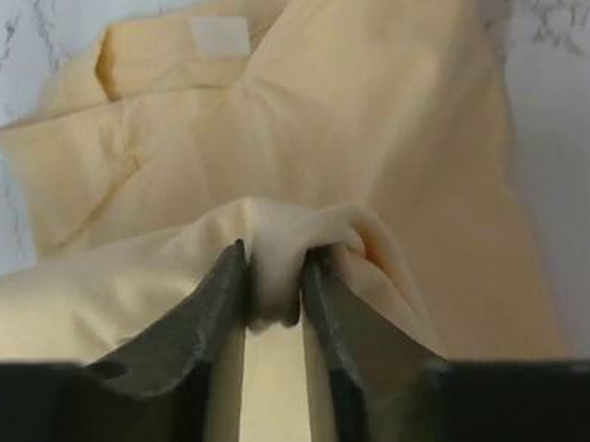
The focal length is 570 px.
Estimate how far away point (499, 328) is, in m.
0.20
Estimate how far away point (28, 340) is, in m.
0.18
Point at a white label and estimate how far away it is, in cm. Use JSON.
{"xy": [220, 37], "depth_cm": 25.8}
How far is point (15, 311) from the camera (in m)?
0.19
